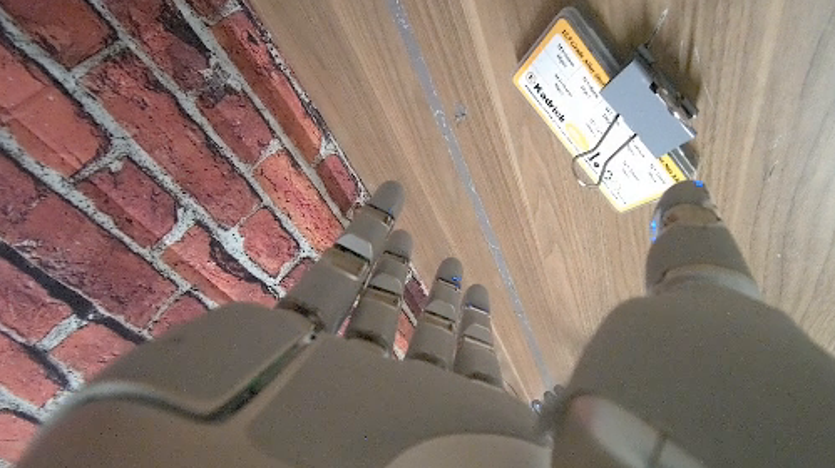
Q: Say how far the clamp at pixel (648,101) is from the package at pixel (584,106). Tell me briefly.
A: That's roughly 0.048 metres.
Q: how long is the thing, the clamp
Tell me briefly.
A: It measures roughly 0.052 metres.
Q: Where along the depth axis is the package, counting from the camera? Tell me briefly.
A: Maybe 0.245 metres.
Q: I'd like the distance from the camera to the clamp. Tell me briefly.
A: I'd say 0.204 metres.
